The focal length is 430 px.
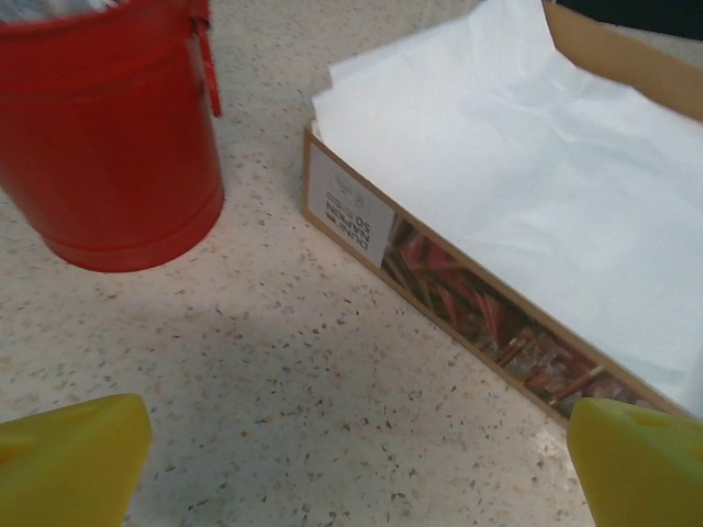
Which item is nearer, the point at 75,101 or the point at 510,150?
the point at 75,101

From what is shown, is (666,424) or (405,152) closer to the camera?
(666,424)

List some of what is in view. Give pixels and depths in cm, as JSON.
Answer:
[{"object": "red bucket", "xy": [110, 142], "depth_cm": 14.4}, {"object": "napkin box", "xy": [461, 286], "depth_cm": 16.7}]

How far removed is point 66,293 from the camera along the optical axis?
0.627 feet

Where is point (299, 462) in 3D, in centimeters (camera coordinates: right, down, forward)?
(-2.0, 7.6, 16.3)

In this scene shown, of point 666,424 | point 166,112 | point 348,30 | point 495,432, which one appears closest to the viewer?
point 666,424

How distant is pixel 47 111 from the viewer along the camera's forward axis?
0.421ft

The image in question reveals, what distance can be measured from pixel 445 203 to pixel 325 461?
12.6 centimetres

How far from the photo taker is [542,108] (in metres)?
0.251

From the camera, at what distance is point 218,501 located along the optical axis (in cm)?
15.3

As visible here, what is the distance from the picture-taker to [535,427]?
0.180 m

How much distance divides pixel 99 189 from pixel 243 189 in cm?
8.6

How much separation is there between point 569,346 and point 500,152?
12.1 centimetres

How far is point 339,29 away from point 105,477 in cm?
34.8

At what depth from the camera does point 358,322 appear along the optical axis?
19.9cm

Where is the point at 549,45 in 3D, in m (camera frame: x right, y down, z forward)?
(0.129, -0.142, 0.276)

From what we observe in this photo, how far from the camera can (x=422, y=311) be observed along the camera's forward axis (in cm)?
20.3

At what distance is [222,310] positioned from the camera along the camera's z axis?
195mm
